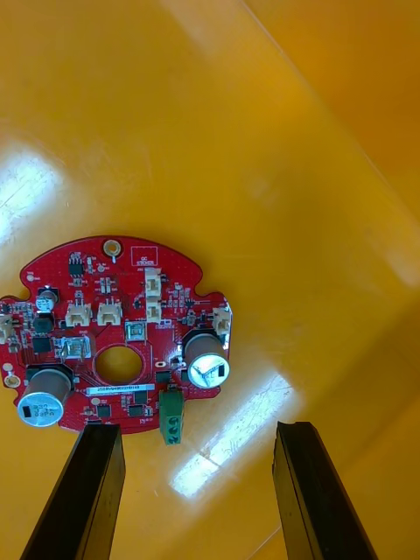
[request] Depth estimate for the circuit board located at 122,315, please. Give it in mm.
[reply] 132 millimeters.
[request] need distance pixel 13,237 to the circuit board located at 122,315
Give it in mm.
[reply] 52 millimeters.
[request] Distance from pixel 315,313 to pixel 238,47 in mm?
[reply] 115 millimeters.
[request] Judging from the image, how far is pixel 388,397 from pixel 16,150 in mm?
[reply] 202 millimeters.
